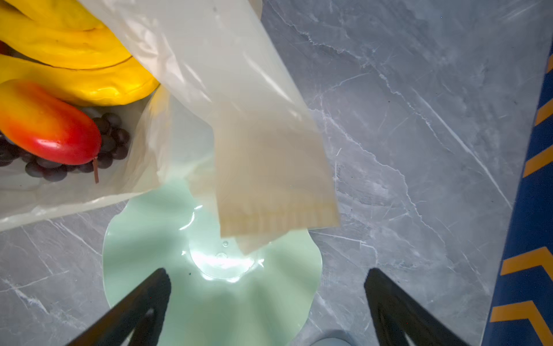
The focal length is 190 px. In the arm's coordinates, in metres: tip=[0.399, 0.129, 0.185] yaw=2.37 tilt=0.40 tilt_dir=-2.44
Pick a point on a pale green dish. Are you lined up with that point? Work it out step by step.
Pale green dish: at (240, 299)
Spot straight below the gripper: (262, 198)
Gap right in the picture ≈ -0.029 m
Gap up in the picture ≈ -0.125 m
Picture right, in the arm's axes = (cos(yaw), sin(yaw)) = (cos(2.37), sin(2.37)) = (-0.717, 0.697)
Picture up, in the arm's axes = (-sin(yaw), cos(yaw)) = (-0.697, -0.717)
Move = gap right × picture right + gap up × picture up = -0.029 × (-0.717, 0.697) + (-0.125) × (-0.697, -0.717) = (0.108, 0.069) m
New position = tip + move = (0.399, 0.129) + (0.108, 0.069) = (0.507, 0.198) m
Distance to move = √(0.108² + 0.069²) = 0.128 m
Lined up (within 0.02 m)? 0.128 ≥ 0.02, so no
